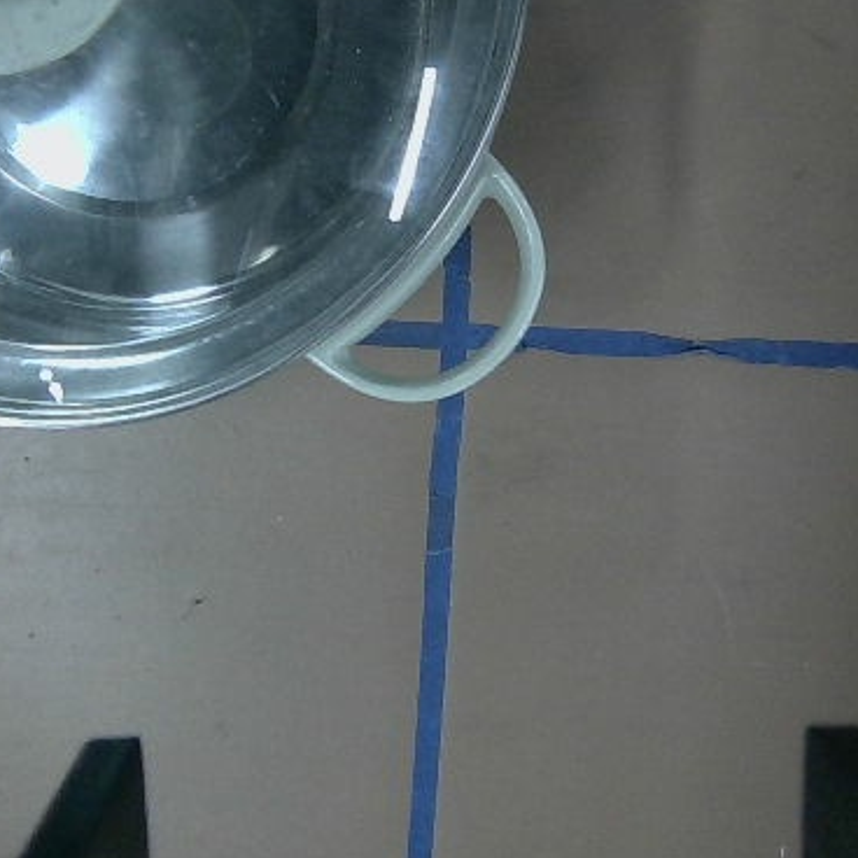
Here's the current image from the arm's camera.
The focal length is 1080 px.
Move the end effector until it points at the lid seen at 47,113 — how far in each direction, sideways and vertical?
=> Left by 12.6 centimeters; up by 11.8 centimeters.
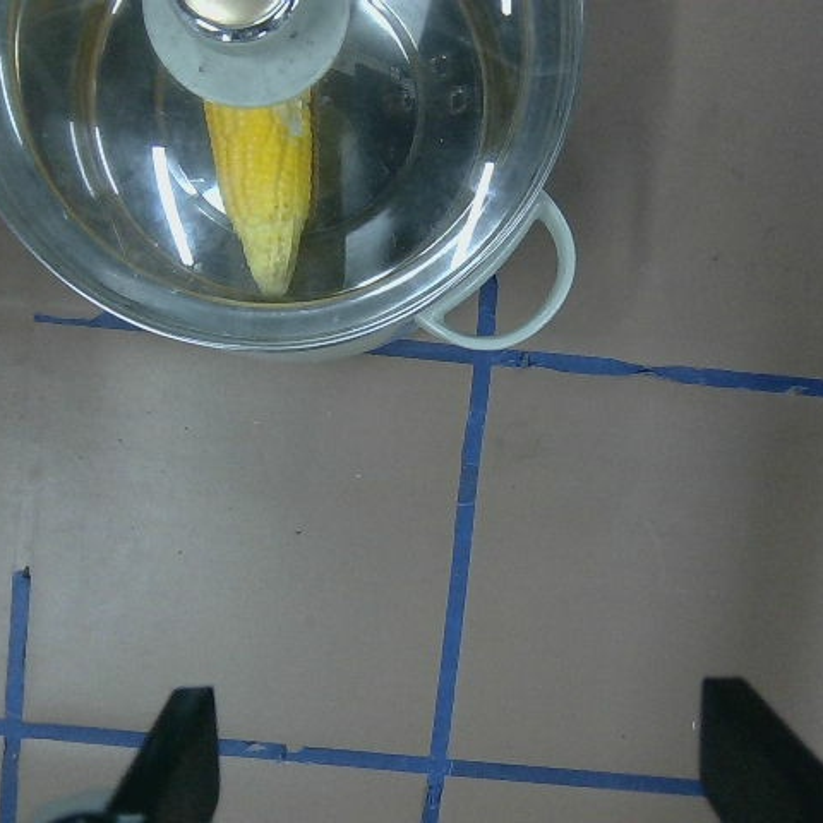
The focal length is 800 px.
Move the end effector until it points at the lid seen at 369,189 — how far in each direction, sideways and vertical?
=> Left by 2.5 centimeters; up by 14.2 centimeters.
